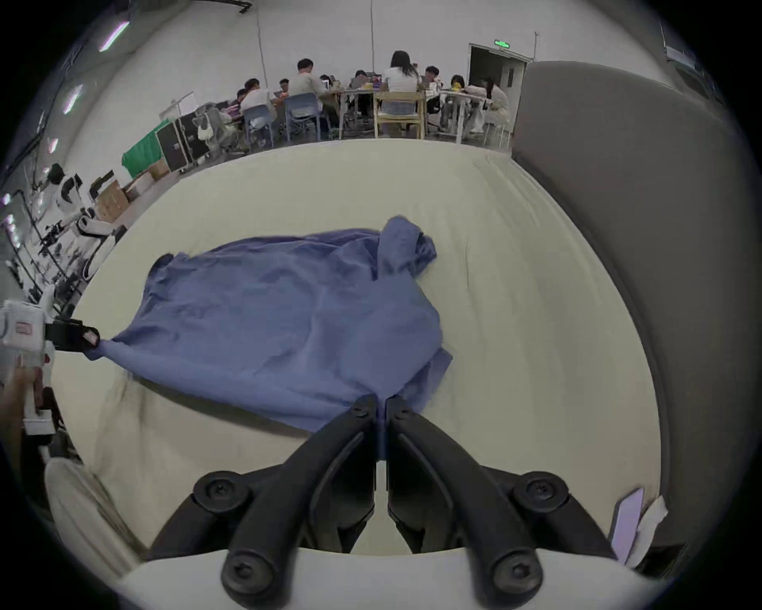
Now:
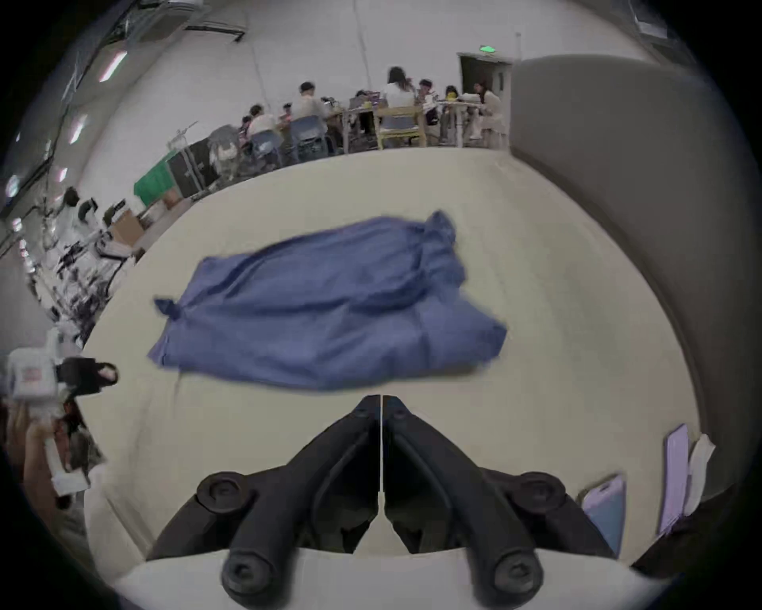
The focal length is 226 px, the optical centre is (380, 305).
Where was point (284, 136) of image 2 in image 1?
[278, 112]
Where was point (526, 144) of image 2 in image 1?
[528, 150]
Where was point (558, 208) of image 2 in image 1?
[557, 230]
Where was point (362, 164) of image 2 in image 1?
[349, 154]
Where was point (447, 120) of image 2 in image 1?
[449, 110]
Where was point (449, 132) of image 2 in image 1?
[450, 122]
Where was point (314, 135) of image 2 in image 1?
[308, 113]
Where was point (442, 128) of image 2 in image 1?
[443, 117]
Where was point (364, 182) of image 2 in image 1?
[346, 179]
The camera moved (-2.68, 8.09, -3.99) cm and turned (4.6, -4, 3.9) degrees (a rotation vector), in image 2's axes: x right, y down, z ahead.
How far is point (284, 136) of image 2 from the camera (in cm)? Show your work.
Same point in image 1: (278, 112)
Lens distortion: too large to triangulate
Estimated depth ≈ 260.2 cm
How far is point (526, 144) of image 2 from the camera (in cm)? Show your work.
Same point in image 1: (528, 150)
Lens distortion: too large to triangulate
Estimated depth ≈ 67.8 cm
